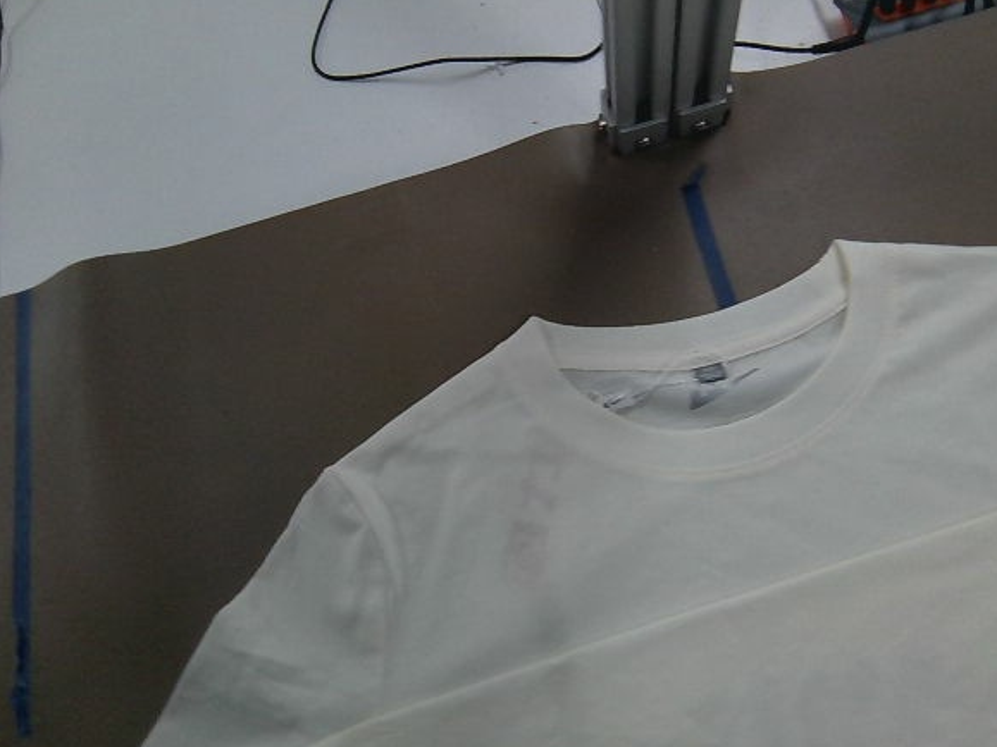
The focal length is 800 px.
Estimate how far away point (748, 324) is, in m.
0.41
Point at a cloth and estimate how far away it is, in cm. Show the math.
Location: (603, 482)
Opposite edges: (525, 324), (642, 628)
Span in pixels = √((642 − 525)² + (628 − 324)²) = 326 px
True span ≈ 16.4 cm
Distance from the camera = focal length × true span ÷ span in pixels = 800 × 16.4 ÷ 326 = 40.2 cm
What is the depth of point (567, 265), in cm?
44.1
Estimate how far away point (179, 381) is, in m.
0.45
